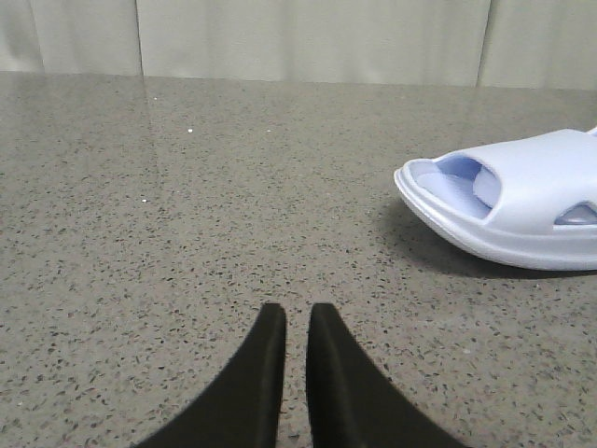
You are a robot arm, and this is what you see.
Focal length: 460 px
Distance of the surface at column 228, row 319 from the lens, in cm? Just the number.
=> 21.6
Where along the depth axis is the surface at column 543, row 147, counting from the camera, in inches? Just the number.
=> 11.0
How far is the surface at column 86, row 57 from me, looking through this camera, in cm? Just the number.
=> 57.7
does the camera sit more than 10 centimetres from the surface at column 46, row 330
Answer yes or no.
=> Yes.
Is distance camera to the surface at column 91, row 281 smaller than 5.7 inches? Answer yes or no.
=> No.
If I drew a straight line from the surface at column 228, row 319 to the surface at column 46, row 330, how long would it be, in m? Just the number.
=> 0.079
